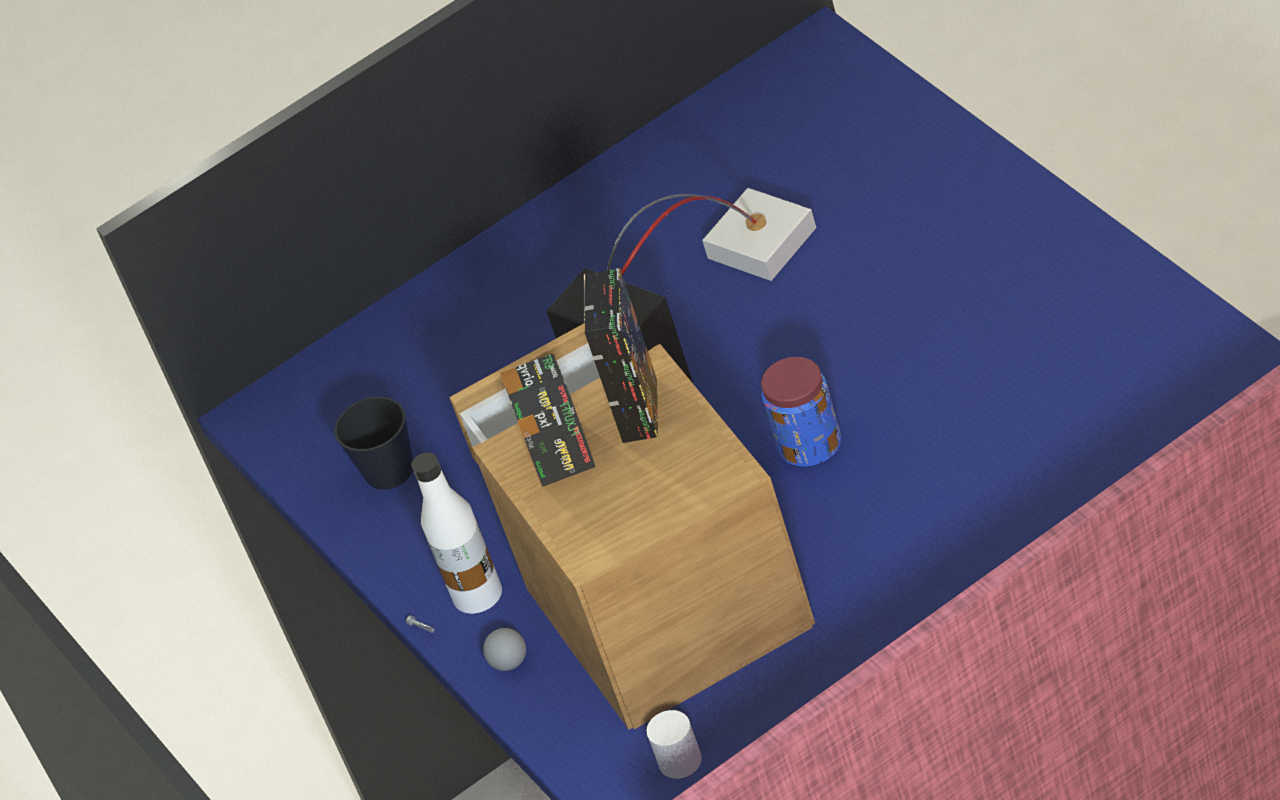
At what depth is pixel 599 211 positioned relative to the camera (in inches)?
192.68

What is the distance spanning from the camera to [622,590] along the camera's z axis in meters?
4.158

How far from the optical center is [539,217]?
16.117 feet

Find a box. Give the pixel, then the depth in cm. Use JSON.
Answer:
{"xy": [548, 419], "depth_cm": 417.3}

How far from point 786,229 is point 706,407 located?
0.534 meters

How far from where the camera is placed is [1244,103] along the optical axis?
19.850 feet

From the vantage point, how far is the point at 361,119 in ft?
15.433

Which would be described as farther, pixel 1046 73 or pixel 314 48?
pixel 314 48

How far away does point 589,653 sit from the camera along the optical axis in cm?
428.0

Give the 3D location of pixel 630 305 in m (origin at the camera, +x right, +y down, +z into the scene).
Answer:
(-0.010, -0.103, 4.212)

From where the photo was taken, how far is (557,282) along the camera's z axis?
189.87 inches

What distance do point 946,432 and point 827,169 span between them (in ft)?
1.629

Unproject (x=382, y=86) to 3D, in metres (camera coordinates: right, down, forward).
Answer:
(-0.314, -0.382, 4.696)

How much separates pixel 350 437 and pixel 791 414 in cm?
56.1

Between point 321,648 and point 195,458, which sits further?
point 195,458

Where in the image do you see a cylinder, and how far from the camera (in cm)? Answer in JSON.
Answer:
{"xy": [674, 744], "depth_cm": 419.6}

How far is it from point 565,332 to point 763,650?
49.4 cm

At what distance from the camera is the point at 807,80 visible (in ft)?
16.315
